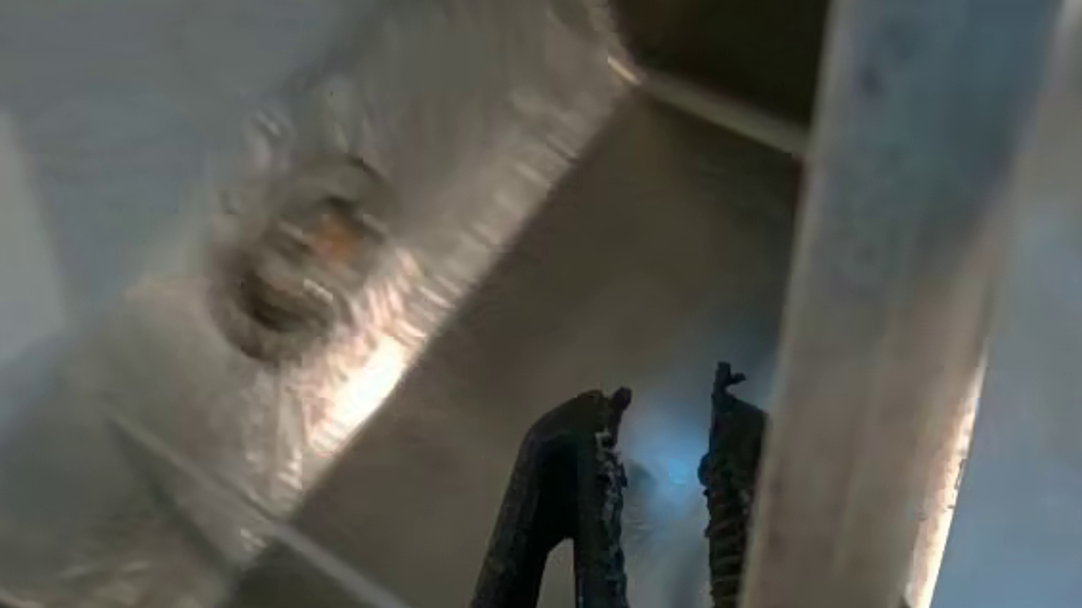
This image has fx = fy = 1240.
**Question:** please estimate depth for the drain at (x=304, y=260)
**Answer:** 65.8 cm.

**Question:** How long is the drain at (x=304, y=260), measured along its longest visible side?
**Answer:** 12.0 cm.

